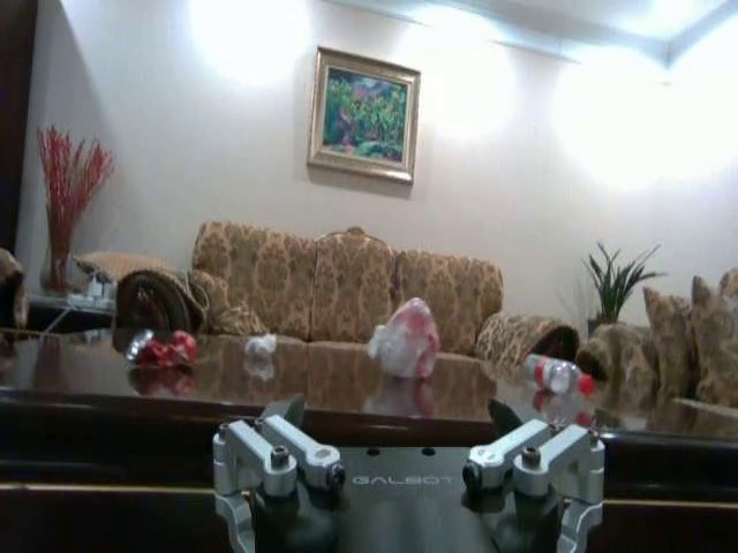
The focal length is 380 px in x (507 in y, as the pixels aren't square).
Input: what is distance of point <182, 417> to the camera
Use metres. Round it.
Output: 0.54
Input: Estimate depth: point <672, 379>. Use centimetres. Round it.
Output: 160
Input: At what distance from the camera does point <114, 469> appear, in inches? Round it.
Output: 21
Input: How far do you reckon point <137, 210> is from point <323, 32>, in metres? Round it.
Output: 1.61
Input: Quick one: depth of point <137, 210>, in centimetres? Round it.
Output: 250
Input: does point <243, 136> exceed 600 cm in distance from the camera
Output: no
